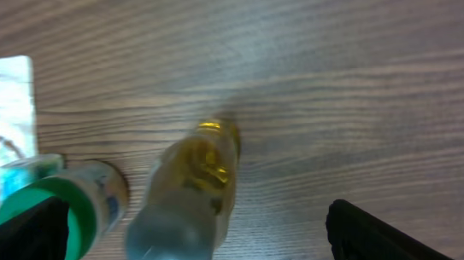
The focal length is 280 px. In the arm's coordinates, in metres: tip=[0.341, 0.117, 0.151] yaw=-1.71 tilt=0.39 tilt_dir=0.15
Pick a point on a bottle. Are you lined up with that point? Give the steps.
Bottle: at (176, 232)
Where the gripper would land: (204, 206)
Gap right in the picture ≈ -0.008 m
Gap up in the picture ≈ -0.004 m
Picture right, in the arm's axes = (cos(yaw), sin(yaw)) = (cos(-1.71), sin(-1.71)) = (-0.139, -0.990)
Picture up, in the arm's axes = (-sin(yaw), cos(yaw)) = (0.990, -0.139)
Move = gap right × picture right + gap up × picture up = -0.008 × (-0.139, -0.990) + (-0.004) × (0.990, -0.139) = (-0.003, 0.008) m
Goal = tip + move = (0.341, 0.117) + (-0.003, 0.008) = (0.338, 0.125) m
Length of the move = √((-0.003)² + 0.008²) = 0.009 m
Lined up (within 0.02 m)? 0.009 < 0.02, so yes
